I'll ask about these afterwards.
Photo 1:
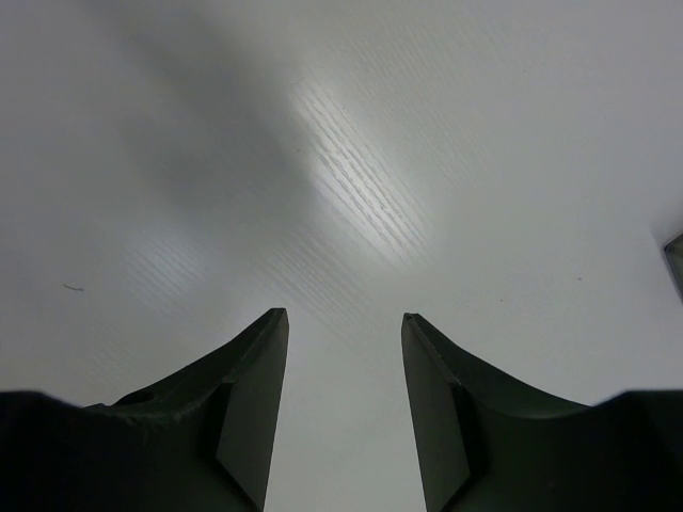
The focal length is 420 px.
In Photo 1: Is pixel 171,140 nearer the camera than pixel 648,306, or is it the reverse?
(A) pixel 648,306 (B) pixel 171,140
B
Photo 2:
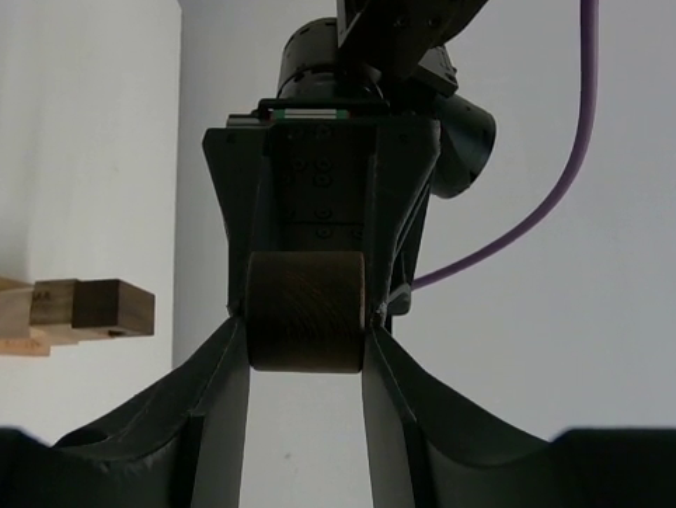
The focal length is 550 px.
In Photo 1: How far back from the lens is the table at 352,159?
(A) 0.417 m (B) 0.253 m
B
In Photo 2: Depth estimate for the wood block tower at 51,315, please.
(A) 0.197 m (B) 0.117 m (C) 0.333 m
C
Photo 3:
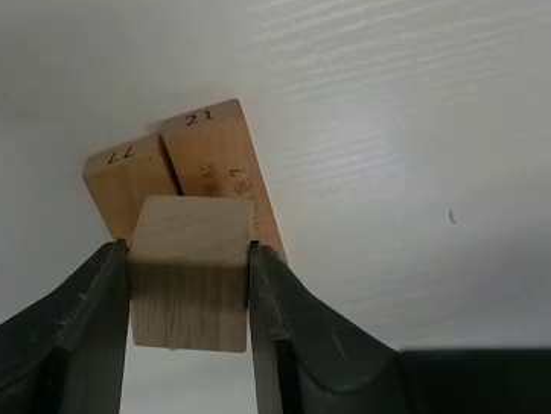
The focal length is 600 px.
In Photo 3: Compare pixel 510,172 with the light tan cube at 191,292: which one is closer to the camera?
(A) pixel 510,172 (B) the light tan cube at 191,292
B
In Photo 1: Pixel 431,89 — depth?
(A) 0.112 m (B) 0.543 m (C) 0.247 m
C
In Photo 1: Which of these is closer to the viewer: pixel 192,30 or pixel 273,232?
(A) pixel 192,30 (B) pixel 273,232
A
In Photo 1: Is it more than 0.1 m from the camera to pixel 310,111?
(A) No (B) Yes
B
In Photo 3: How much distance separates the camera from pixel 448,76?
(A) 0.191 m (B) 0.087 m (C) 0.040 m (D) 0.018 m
A
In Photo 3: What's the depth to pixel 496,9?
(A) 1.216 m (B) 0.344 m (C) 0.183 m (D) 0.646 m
C
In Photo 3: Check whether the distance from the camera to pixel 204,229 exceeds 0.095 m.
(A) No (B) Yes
B
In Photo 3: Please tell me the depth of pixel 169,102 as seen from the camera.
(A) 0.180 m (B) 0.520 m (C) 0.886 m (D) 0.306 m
A
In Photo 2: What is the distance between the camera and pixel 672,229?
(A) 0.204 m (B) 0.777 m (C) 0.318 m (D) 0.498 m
B
